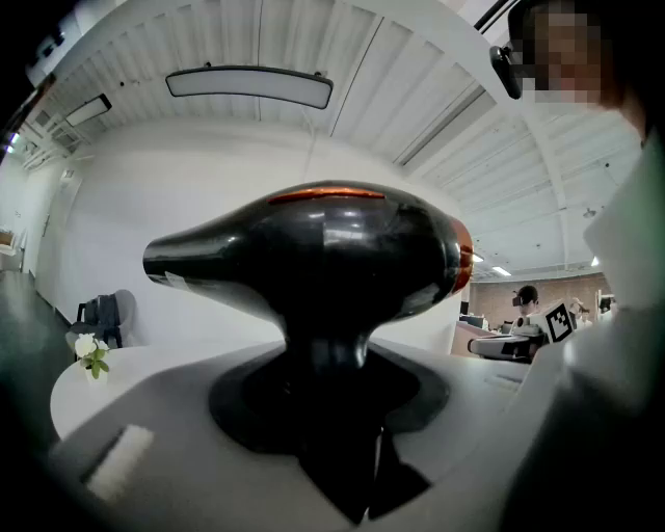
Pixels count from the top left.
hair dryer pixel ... x=311, y=260
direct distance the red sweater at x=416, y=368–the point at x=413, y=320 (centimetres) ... not in view
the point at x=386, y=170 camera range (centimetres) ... 141
